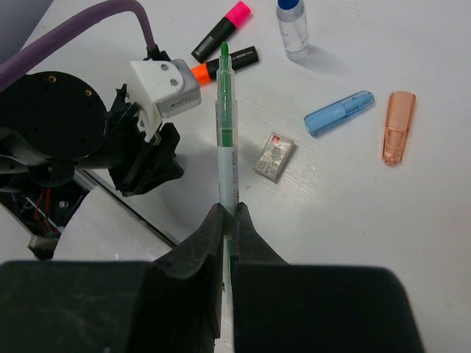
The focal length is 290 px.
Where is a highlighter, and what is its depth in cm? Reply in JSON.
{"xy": [239, 12], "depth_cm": 41.3}
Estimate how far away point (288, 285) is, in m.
0.032
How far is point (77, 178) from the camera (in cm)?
44.6
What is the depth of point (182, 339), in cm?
5.2
